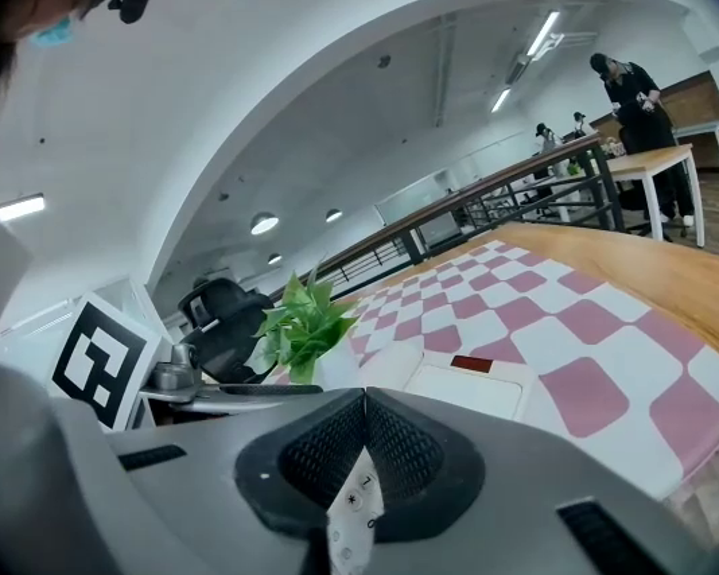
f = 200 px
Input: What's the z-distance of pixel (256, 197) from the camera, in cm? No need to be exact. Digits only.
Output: 401
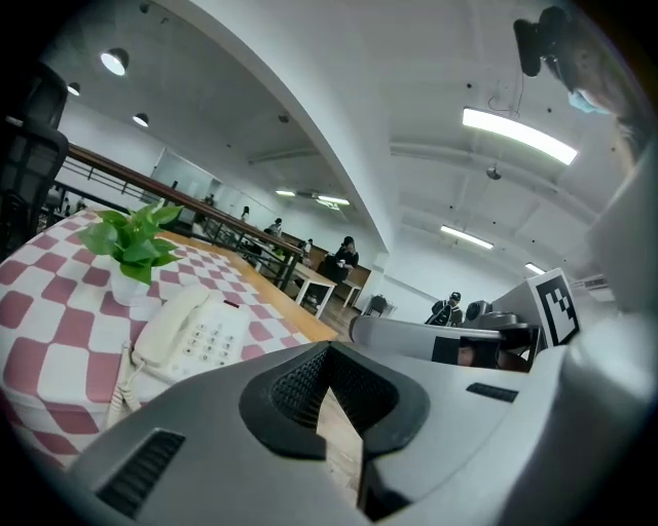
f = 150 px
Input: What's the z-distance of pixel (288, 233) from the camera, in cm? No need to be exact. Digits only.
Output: 628
